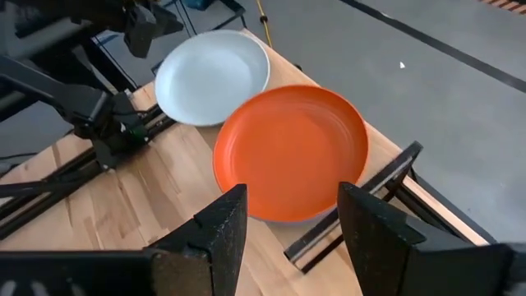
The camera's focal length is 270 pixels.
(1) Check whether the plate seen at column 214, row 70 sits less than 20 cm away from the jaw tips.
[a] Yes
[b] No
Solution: [b]
